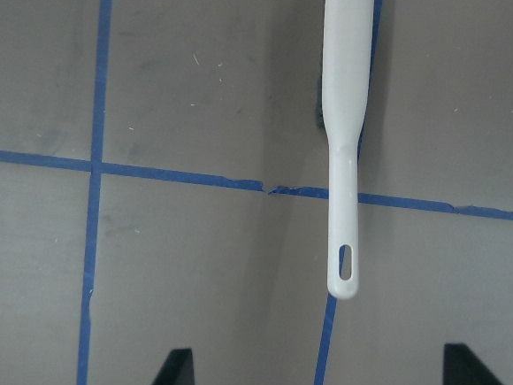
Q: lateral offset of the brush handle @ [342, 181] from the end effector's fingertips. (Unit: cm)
3.2 centimeters right
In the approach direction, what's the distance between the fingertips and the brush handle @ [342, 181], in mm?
175 millimeters
